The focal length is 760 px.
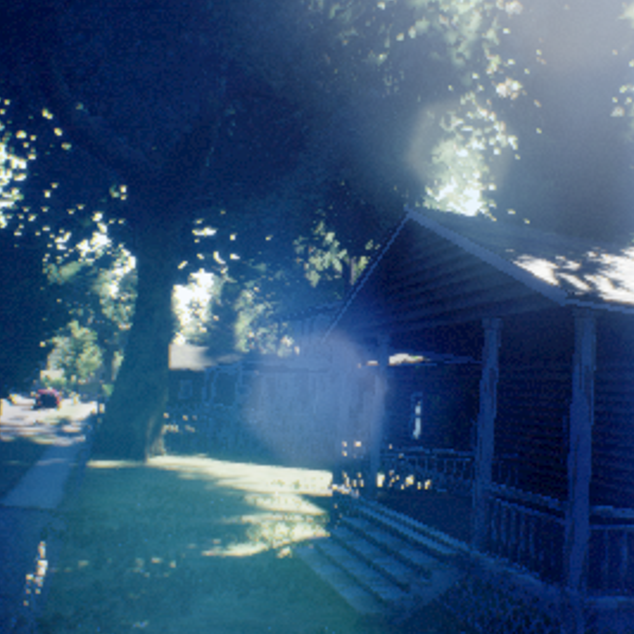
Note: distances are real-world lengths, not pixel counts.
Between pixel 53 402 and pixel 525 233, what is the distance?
2281 inches

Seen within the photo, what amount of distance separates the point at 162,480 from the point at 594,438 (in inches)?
564

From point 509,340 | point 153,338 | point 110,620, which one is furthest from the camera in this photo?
point 153,338

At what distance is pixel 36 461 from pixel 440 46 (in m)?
19.8

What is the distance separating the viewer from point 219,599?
38.8 ft

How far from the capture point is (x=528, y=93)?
25.1 meters

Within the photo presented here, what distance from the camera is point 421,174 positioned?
2844 centimetres

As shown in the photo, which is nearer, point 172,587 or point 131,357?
point 172,587

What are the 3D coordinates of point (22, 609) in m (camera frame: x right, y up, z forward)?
(-2.15, -2.15, 6.17)

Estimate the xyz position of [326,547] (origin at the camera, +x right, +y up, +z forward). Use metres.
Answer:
(0.27, -4.16, 14.41)

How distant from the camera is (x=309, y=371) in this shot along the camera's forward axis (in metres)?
46.1

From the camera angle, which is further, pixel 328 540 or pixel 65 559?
pixel 328 540

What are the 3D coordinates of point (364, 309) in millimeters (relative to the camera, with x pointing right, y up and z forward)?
(1197, 227, 17723)

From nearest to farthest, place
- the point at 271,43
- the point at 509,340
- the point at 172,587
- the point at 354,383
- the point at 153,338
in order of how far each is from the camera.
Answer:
the point at 172,587 → the point at 509,340 → the point at 271,43 → the point at 153,338 → the point at 354,383

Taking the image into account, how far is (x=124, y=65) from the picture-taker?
22.2 meters

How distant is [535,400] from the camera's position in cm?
1933

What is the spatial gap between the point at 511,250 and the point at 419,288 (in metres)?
3.83

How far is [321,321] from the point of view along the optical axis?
4650cm

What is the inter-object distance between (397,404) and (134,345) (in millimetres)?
11764

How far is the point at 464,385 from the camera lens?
2174 centimetres

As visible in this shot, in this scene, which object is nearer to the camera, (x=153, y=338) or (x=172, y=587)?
(x=172, y=587)

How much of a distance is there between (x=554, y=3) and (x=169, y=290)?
19559mm

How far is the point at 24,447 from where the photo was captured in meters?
31.6
